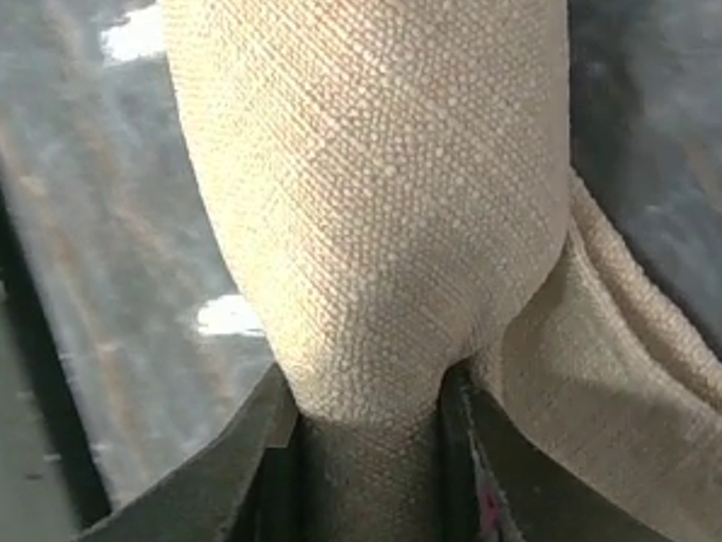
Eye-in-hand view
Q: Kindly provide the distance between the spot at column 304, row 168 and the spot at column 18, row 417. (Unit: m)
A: 0.183 m.
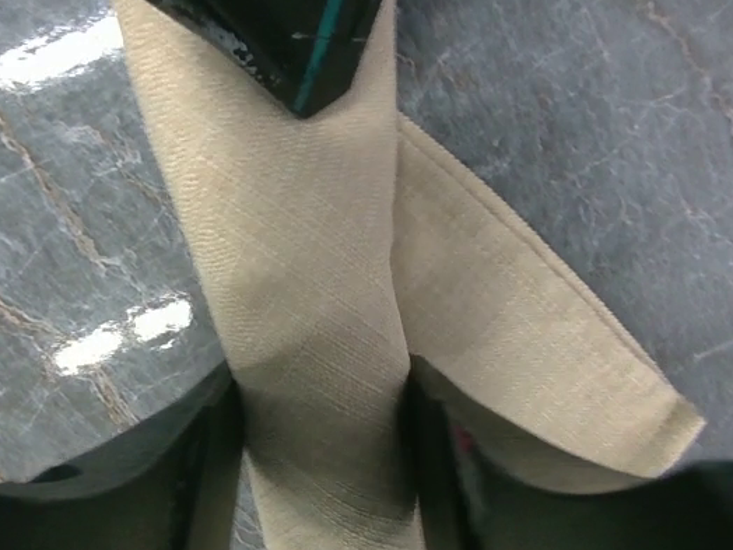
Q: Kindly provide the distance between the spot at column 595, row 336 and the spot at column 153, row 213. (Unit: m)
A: 0.129 m.
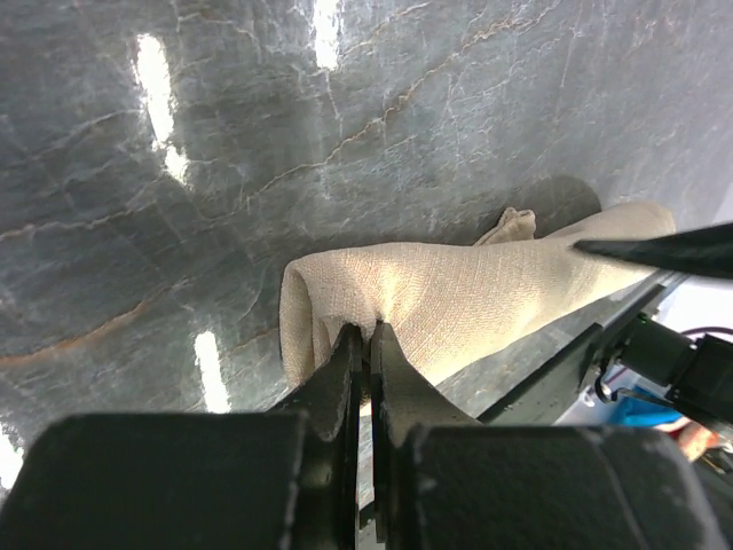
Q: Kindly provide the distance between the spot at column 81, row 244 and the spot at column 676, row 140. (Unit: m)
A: 0.407 m.
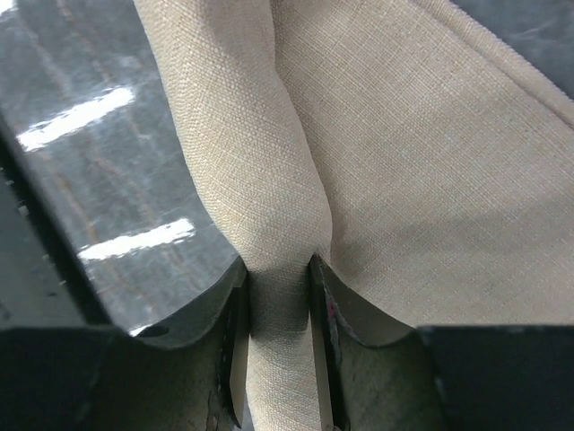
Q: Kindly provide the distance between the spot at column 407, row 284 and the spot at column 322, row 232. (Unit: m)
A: 0.046 m.
